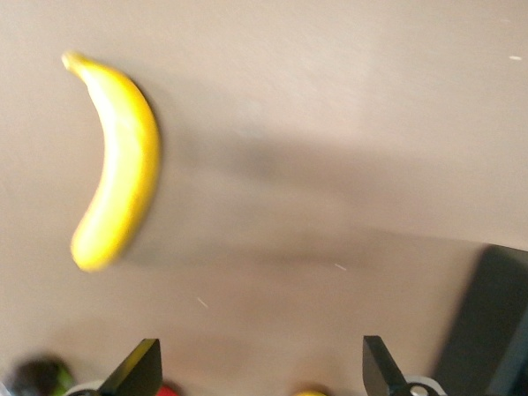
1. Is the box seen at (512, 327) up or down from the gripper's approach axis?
Down.
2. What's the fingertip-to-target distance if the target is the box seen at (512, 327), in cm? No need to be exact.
19 cm.
